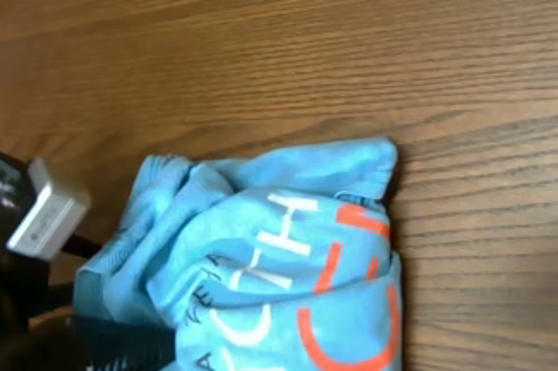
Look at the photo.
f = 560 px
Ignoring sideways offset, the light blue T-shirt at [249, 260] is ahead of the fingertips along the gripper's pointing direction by 18.3 centimeters.
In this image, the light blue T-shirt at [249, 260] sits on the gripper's left.
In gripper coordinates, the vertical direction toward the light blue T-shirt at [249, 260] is down.
